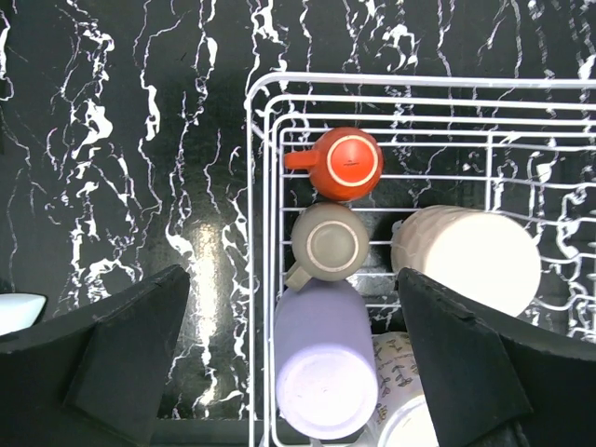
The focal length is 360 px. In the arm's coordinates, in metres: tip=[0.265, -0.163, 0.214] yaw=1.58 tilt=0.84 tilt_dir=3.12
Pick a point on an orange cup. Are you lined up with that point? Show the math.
Orange cup: at (346, 165)
Spot straight below the gripper: (290, 247)
Offset right in the image ≈ 0.042 m
Offset up in the image ≈ 0.064 m
Image right, in the arm's axes = (cos(yaw), sin(yaw)) = (cos(1.58), sin(1.58)) = (-0.009, 1.000)
Image up, in the arm's axes = (-sin(yaw), cos(yaw)) = (-1.000, -0.009)
Move = offset right * image right + offset up * image up = 0.042 * (-0.009, 1.000) + 0.064 * (-1.000, -0.009) = (-0.064, 0.041) m
New position = tip + move = (0.265, -0.163) + (-0.064, 0.041) = (0.201, -0.122) m
Distance to move = sqrt((-0.064)^2 + 0.041^2) = 0.076 m
Lined up (within 0.02 m)? 0.076 >= 0.02, so no
